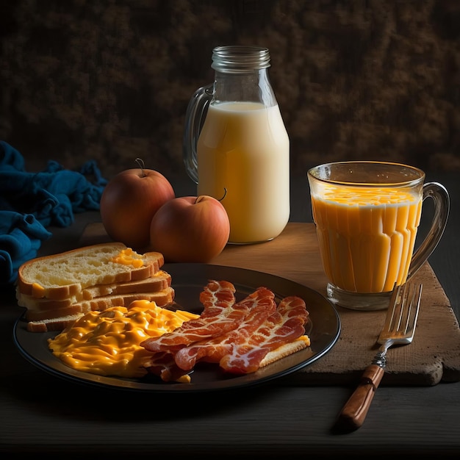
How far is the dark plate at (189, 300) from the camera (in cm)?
86.7
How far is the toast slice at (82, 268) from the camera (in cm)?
96.7
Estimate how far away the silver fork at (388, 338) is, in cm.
88.6
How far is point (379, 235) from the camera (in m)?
0.96
